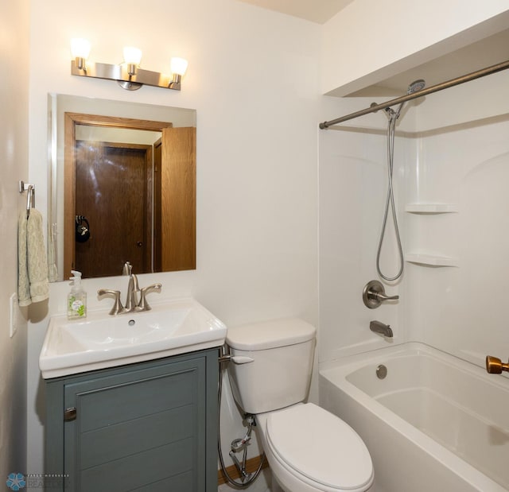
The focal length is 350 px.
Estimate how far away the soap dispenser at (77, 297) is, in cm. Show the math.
Opposite edges: (77, 271), (76, 319)
Actual span: about 21.3 cm
Apparent span = sqrt((77 - 76)^2 + (319 - 271)^2) = 48 px
Depth = focal length * actual span / apparent span = 350 * 21.3 / 48 = 155.3 cm
